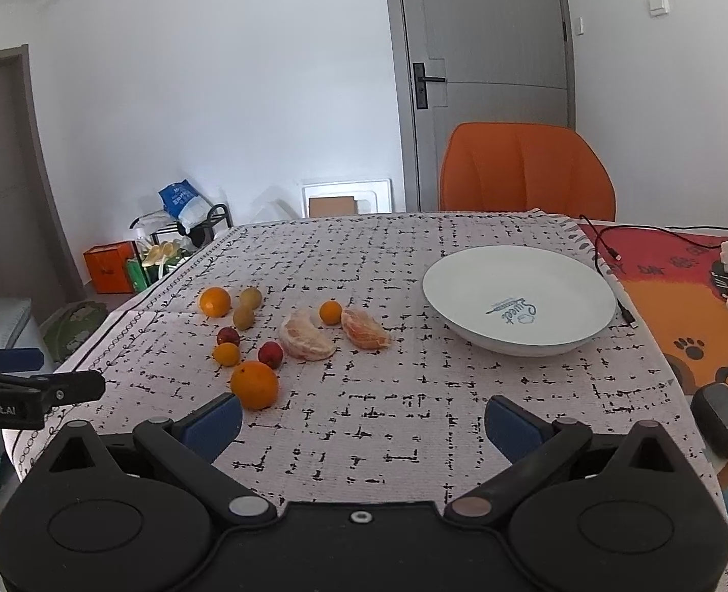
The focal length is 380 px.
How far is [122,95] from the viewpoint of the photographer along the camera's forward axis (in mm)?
1744

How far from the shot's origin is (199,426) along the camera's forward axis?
0.095 meters

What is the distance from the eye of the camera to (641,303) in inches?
15.07

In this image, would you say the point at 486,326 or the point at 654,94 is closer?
the point at 486,326

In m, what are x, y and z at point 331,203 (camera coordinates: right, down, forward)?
(-0.164, -0.478, 1.920)

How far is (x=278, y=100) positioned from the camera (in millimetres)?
1727

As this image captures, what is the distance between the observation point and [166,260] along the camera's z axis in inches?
72.22

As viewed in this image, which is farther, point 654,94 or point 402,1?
point 402,1

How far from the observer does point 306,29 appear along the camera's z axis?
1521 mm

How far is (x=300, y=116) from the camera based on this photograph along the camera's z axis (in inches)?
69.21

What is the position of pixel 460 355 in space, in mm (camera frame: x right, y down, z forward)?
(88, 54, 338)

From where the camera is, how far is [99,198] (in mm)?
2102

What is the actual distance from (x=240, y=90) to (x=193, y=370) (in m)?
1.845

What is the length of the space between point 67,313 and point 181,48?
191.7cm

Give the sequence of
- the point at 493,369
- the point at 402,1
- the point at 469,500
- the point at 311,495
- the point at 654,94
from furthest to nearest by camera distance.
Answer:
the point at 402,1, the point at 654,94, the point at 493,369, the point at 311,495, the point at 469,500

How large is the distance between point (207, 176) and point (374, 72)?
1.090 metres

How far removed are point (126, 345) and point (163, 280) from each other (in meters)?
0.186

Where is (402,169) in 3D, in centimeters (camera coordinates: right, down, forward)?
(19.1, -63.4, 182.4)

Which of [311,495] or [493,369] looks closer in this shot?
[311,495]

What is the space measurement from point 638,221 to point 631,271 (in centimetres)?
89.2

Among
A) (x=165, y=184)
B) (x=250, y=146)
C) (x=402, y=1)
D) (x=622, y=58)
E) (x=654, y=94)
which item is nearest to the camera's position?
(x=654, y=94)

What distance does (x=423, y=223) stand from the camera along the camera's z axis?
647mm

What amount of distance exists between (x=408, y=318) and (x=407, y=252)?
0.163 m
